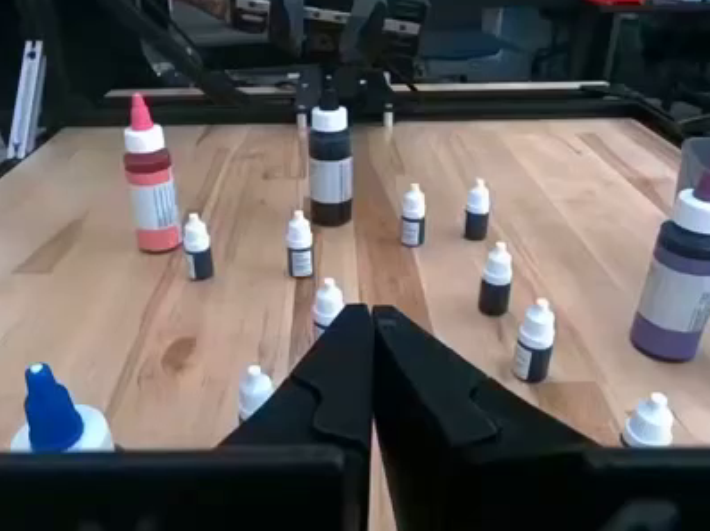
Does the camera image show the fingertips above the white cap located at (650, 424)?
Yes.
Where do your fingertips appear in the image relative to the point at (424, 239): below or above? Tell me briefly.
In the image, the fingertips are below the point at (424, 239).
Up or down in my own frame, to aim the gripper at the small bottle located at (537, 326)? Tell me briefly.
Move the gripper down.
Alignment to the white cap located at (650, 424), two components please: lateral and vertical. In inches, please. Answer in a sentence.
In the plane at right angles to the fingers, the tool must move to align with the white cap located at (650, 424) by 5.0 in right and 4.0 in down.
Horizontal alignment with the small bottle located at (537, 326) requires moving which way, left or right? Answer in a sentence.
In the photo, the small bottle located at (537, 326) is found to the right of the gripper.
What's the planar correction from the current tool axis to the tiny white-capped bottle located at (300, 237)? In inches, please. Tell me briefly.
Shift 1.0 in left and 3.5 in down.
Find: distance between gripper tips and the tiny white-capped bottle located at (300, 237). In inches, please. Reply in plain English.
Straight-line range from the fingertips to the tiny white-capped bottle located at (300, 237): 11.4 in.
